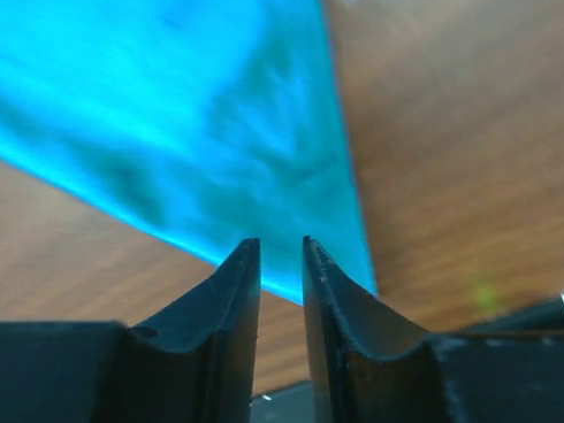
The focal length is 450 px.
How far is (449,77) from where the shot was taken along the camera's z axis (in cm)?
14.4

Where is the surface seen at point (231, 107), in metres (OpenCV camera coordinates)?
(-0.017, -0.035, 0.151)

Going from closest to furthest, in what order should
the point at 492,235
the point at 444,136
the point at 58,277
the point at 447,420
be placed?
the point at 447,420
the point at 444,136
the point at 492,235
the point at 58,277

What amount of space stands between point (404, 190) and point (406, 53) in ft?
0.173

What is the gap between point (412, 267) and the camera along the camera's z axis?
19.7 centimetres

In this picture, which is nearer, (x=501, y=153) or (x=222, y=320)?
(x=222, y=320)

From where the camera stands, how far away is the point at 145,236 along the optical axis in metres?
0.190

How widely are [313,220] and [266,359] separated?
99 millimetres

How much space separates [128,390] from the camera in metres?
0.034

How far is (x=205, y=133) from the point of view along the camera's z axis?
6.22 inches

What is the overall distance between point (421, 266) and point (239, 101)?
4.18 inches

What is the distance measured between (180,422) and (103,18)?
4.97 inches

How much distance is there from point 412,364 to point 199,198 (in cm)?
14.6

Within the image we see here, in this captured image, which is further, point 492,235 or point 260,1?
point 492,235

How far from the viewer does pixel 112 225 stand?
187mm

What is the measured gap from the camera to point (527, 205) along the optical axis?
0.175 metres

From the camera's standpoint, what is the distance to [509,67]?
142 millimetres

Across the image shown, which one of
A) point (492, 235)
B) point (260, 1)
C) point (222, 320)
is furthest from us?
point (492, 235)

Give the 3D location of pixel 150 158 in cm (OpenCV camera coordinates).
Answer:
(-4.8, -2.0, 16.4)

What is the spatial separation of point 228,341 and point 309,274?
43mm

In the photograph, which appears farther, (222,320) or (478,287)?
(478,287)

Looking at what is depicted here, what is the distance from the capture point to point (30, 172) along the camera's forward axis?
0.171m

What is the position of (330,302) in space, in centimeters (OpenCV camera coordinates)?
(1.0, 1.8, 9.2)
